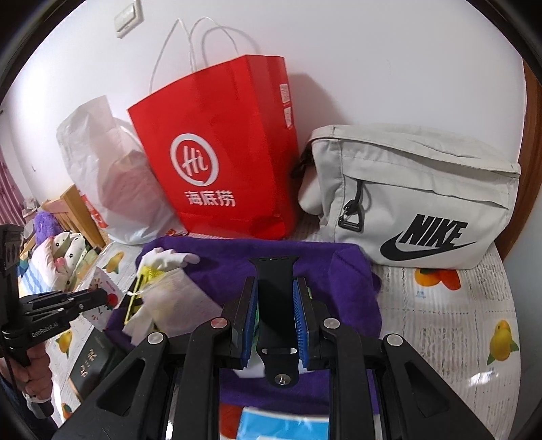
How much distance separates the camera from pixel (151, 303)?
=> 22.3 cm.
What is the true 3D distance from pixel (151, 303) to pixel (207, 246)?
=> 12.9 cm.
In this picture, how far from the camera is pixel (261, 188)?
=> 26.7 cm.
Please determine how far apart pixel (195, 98) and pixel (422, 218) are.
=> 30.2 cm.
